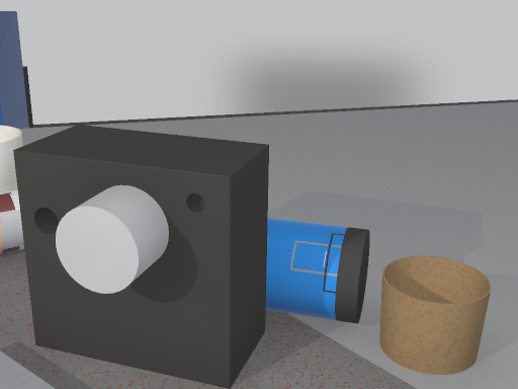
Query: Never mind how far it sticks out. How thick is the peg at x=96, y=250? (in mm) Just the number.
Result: 52
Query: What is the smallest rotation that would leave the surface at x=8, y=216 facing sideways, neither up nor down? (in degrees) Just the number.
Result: 31
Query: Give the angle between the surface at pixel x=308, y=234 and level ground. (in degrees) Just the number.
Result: 18
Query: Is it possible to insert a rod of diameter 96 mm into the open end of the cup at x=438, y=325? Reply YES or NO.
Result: NO
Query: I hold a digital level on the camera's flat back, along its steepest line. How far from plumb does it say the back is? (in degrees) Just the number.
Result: 20
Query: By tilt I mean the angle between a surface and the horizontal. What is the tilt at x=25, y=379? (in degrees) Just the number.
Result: 0
